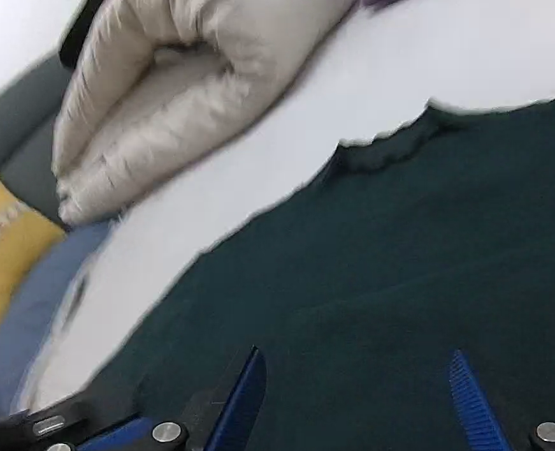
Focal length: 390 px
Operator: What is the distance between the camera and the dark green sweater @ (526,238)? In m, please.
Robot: About 0.151 meters
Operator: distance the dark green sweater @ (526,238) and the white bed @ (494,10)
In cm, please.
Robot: About 33.4 centimeters
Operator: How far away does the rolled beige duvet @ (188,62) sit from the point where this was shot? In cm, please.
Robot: About 67.0 centimeters
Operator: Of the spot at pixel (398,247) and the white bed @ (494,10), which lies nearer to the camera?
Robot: The spot at pixel (398,247)
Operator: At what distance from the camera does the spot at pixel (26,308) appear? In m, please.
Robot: About 0.802 meters
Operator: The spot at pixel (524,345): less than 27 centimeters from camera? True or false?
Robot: True
